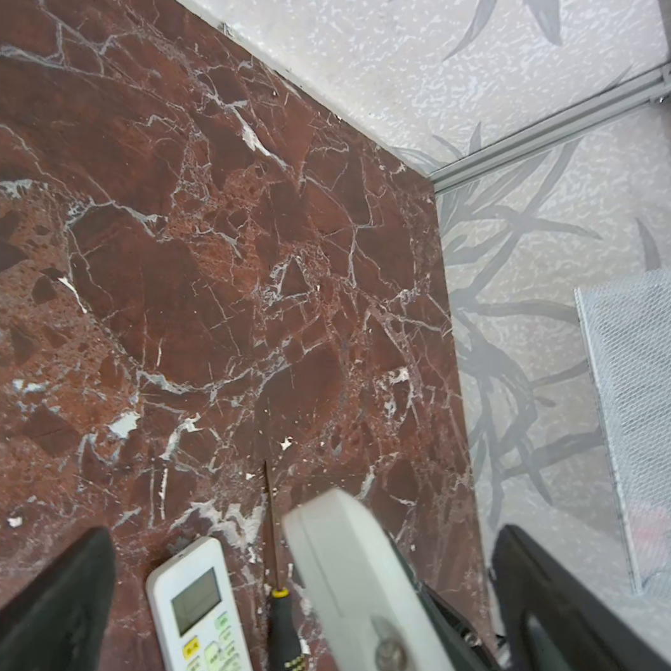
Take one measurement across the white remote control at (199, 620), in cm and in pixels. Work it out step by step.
True size: about 5.9 cm
Opposite edges: (157, 632), (236, 611)
Size in pixels = sqrt((236 - 157)^2 + (632 - 611)^2) = 82 px
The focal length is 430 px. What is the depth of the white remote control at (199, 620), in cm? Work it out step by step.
Distance = focal length * true size / size in pixels = 430 * 5.9 / 82 = 30.9 cm
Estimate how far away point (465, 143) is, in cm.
73.9
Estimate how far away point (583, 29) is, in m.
0.532
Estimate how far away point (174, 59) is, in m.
0.394
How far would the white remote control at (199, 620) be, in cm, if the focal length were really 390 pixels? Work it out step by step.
Distance = focal length * true size / size in pixels = 390 * 5.9 / 82 = 28.1 cm
